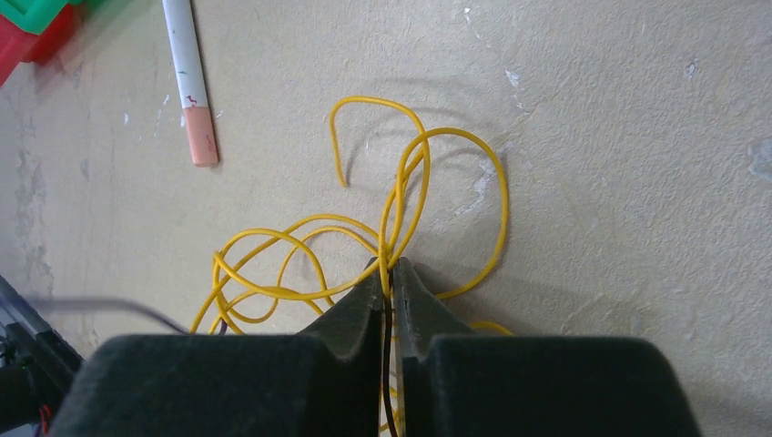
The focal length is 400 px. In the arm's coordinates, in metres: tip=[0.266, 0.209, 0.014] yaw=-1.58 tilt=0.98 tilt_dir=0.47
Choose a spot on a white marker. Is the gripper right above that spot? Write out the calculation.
White marker: at (183, 61)
Spot straight below the gripper: (399, 262)
Error right in the picture ≈ -0.126 m
Error up in the picture ≈ 0.098 m
Picture right, in the arm's axes = (cos(yaw), sin(yaw)) = (cos(-1.58), sin(-1.58)) = (-0.009, -1.000)
Picture up, in the arm's axes = (-sin(yaw), cos(yaw)) = (1.000, -0.009)
Move = error right · picture right + error up · picture up = -0.126 · (-0.009, -1.000) + 0.098 · (1.000, -0.009) = (0.099, 0.125) m
Goal = tip + move = (0.266, 0.209) + (0.099, 0.125) = (0.365, 0.334) m
Length of the move = √(0.099² + 0.125²) = 0.159 m
Lined up (within 0.02 m)? 0.159 ≥ 0.02, so no
